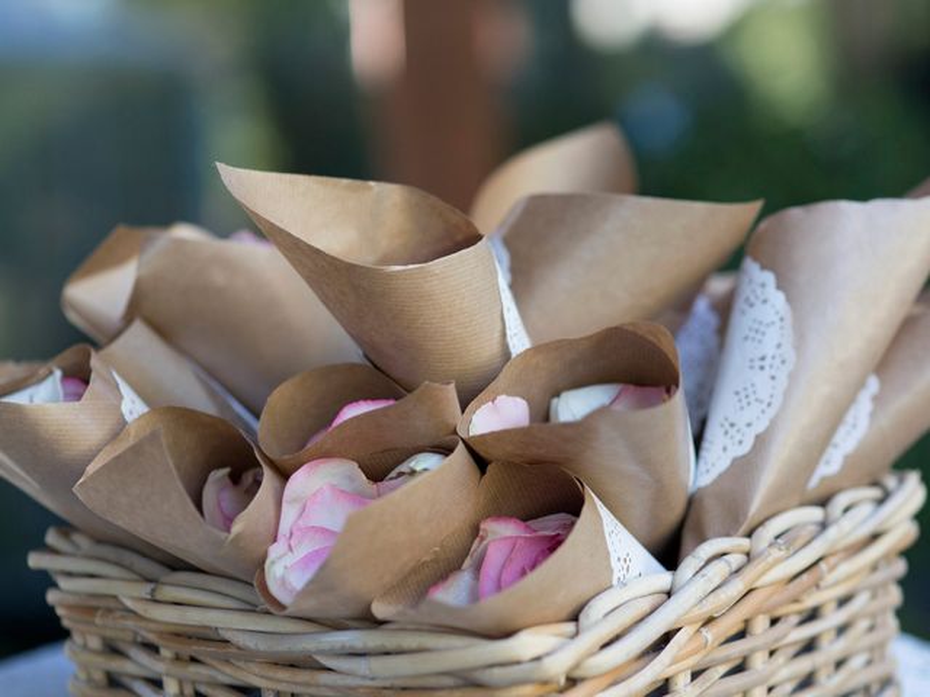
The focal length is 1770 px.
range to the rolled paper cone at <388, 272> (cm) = 60
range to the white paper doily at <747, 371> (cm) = 70
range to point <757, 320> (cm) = 72
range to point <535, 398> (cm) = 64
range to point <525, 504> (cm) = 62
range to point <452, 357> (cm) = 64
